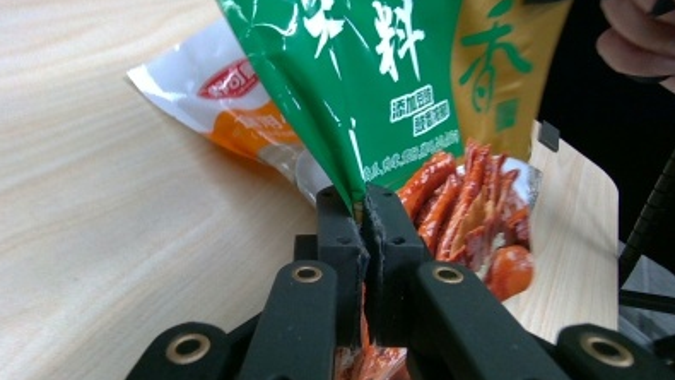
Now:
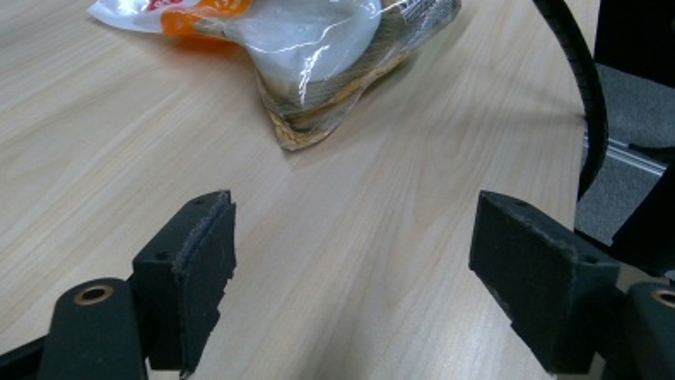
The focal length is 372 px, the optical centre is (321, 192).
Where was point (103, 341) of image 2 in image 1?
on the gripper
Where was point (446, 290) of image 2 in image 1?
out of view
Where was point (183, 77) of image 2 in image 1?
[223, 198]
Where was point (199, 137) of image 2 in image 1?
[231, 298]
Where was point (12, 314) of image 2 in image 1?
out of view
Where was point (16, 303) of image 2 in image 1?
out of view
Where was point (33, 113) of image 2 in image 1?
[24, 211]
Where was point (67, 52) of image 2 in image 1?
[88, 122]
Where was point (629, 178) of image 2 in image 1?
hidden
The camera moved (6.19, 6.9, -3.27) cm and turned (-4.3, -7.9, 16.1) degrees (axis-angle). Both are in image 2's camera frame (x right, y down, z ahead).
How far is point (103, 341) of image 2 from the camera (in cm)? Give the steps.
Same point in image 1: it moves with the camera, so can't triangulate
Depth by eye ≈ 5.3 cm
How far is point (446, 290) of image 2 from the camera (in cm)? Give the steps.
Same point in image 1: out of view, so can't triangulate
Depth by eye ≈ 16.1 cm
